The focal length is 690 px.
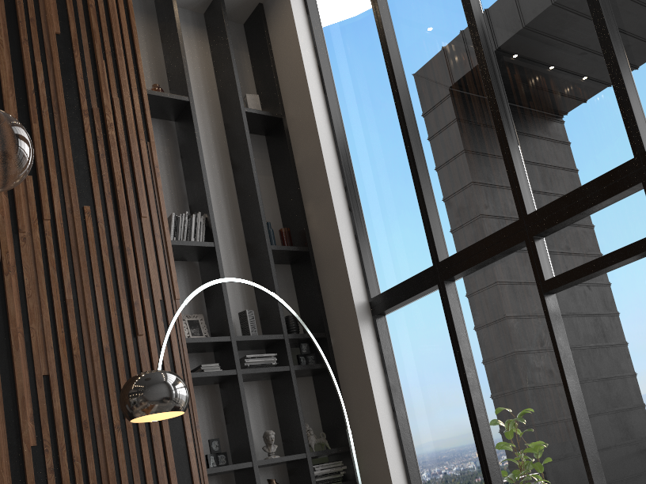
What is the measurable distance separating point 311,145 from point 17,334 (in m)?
3.13

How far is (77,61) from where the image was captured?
5600 mm

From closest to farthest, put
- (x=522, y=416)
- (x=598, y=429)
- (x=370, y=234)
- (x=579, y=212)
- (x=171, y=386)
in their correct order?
(x=171, y=386) < (x=579, y=212) < (x=522, y=416) < (x=370, y=234) < (x=598, y=429)

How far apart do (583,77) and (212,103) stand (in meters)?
3.55

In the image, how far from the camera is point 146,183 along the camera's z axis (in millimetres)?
5508

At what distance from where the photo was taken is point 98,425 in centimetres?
453

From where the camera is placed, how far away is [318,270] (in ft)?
20.7

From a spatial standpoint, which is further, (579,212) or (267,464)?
(267,464)

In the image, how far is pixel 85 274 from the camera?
4.91 meters

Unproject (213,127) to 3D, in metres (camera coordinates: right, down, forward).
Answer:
(-1.03, -1.05, 6.76)

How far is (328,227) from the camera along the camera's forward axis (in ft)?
20.4

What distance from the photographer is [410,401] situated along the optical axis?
222 inches

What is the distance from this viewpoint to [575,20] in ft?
15.2

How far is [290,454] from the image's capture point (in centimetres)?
569

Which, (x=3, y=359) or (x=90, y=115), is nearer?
(x=3, y=359)

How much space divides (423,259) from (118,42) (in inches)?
118

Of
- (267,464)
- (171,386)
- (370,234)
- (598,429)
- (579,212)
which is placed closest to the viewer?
(171,386)

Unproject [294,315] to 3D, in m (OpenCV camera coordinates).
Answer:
(-0.19, 0.49, 4.56)

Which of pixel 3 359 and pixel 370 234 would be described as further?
pixel 370 234

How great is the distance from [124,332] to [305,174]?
7.94ft

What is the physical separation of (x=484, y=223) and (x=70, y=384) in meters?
3.11

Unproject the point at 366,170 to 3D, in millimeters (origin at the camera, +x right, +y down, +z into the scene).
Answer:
(380, -616, 6270)

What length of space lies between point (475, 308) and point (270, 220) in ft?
7.78
